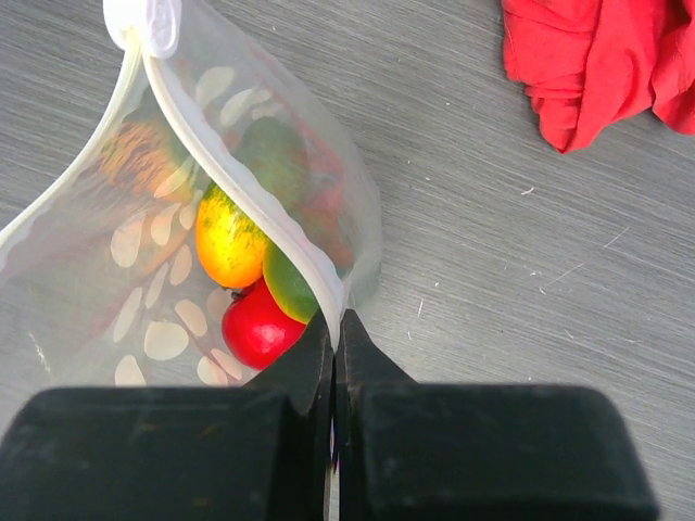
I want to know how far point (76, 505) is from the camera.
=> Roughly 2.9 cm.
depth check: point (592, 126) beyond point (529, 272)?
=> no
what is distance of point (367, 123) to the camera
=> Looks like 35.5 cm.
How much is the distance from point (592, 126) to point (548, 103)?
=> I'd say 3.7 cm.
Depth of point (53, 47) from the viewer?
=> 33.5 cm or so.
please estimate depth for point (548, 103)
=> Roughly 33.4 cm from the viewpoint.
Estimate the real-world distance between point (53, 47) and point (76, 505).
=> They're about 41.6 cm apart.
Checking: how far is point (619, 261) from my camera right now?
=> I'd estimate 38.1 cm.
